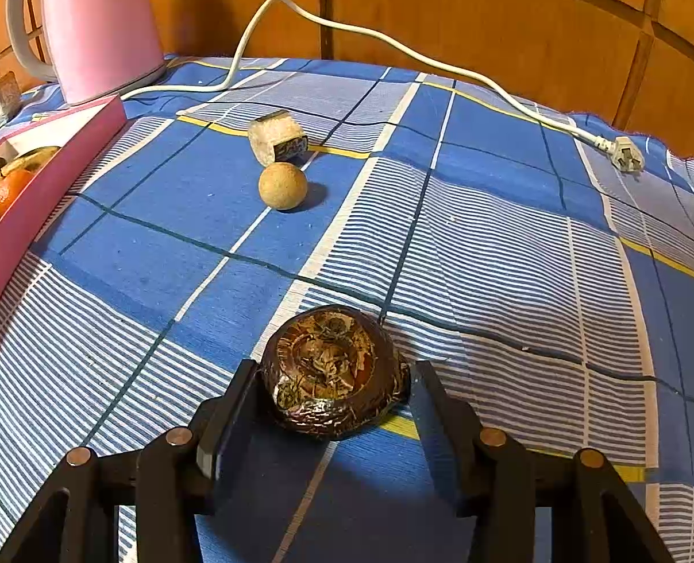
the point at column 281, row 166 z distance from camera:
17.1 cm
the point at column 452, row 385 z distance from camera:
12.2 cm
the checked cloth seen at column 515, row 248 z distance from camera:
17.0 cm
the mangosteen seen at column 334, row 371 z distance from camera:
10.2 cm
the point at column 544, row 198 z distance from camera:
20.1 cm
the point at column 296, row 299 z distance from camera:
14.5 cm
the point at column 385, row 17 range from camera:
32.9 cm
